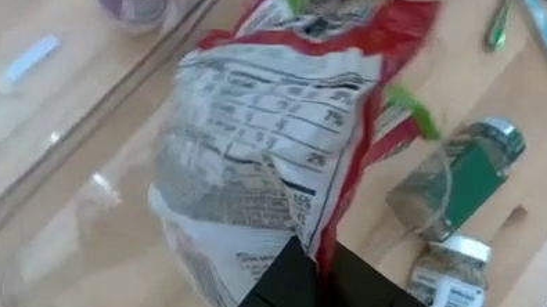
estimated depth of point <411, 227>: 35.5 cm.
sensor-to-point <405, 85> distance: 37.2 cm.
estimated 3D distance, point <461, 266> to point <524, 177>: 12.8 cm.
